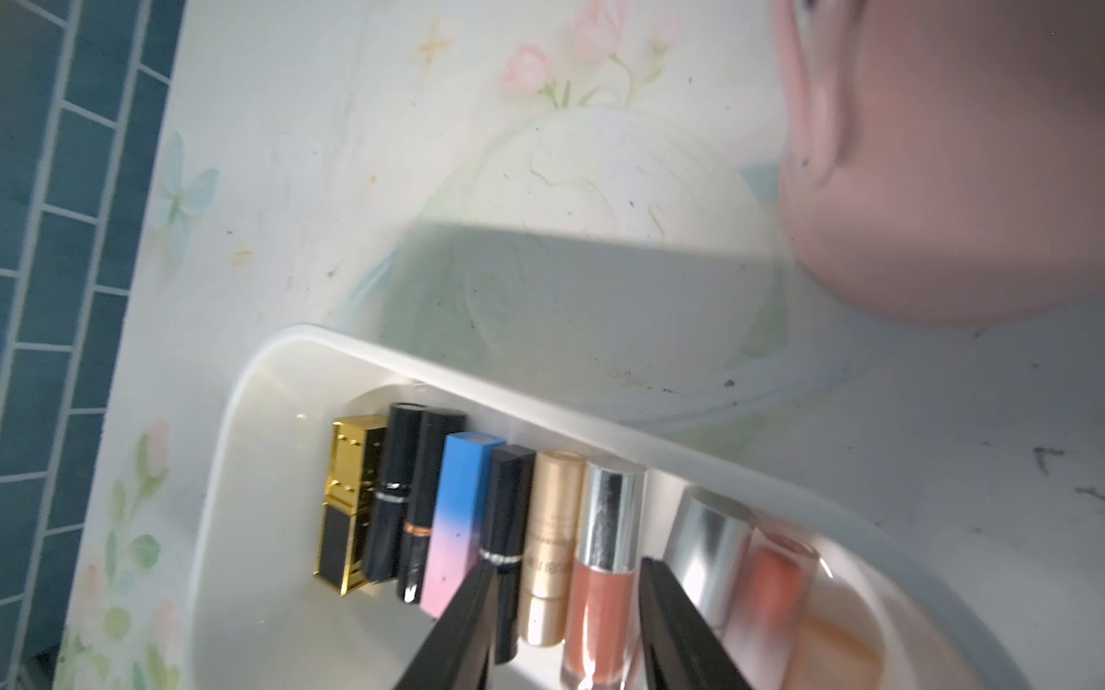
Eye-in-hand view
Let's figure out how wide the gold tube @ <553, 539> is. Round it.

2 cm.

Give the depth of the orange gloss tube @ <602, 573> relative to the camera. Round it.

13 cm.

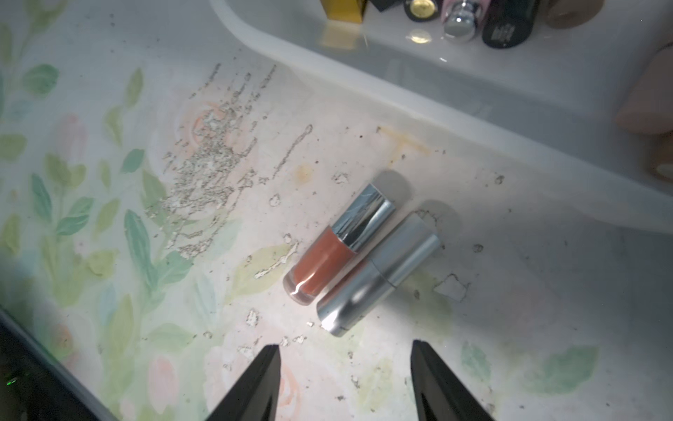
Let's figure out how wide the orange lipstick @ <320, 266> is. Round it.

2 cm.

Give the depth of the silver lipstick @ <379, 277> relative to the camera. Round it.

12 cm.

